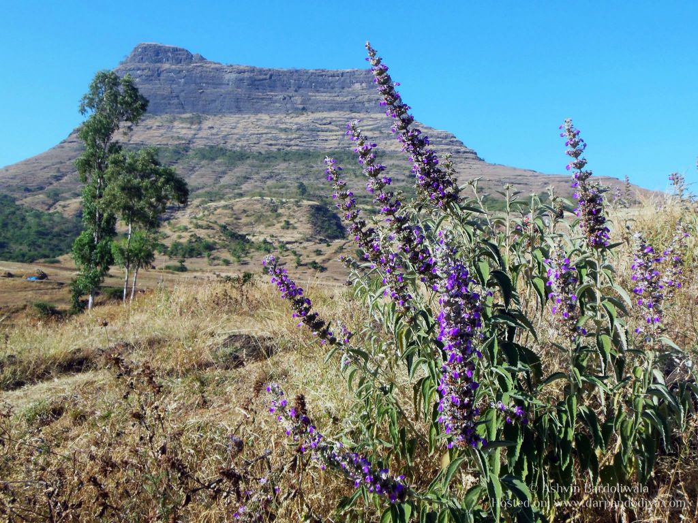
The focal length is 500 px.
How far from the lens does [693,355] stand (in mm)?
3396

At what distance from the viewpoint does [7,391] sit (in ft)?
20.1

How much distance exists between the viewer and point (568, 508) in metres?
2.72

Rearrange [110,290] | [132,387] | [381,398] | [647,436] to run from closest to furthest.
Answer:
[647,436] < [381,398] < [132,387] < [110,290]

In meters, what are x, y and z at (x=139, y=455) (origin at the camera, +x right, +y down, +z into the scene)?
(-1.30, 1.20, 3.11)

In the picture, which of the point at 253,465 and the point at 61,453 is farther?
the point at 61,453

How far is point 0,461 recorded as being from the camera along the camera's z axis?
3365 mm

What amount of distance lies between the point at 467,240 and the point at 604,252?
30.5 inches

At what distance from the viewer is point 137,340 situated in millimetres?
7082

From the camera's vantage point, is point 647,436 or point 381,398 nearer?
point 647,436

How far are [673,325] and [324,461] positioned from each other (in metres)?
3.64

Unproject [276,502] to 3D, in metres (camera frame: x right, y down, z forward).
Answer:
(-0.39, 1.28, 2.67)

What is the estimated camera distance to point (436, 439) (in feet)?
8.39

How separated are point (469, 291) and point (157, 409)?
2323mm

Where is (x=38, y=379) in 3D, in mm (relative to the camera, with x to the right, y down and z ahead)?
(-4003, 1525, 6480)

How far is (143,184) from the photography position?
27.3 m

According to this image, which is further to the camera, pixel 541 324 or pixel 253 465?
pixel 541 324

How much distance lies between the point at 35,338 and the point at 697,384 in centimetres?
914

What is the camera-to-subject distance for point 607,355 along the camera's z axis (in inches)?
91.8

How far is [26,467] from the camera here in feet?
10.5

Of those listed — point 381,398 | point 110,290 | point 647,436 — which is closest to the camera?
point 647,436

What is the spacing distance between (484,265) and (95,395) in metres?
4.48

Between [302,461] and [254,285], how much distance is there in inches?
322
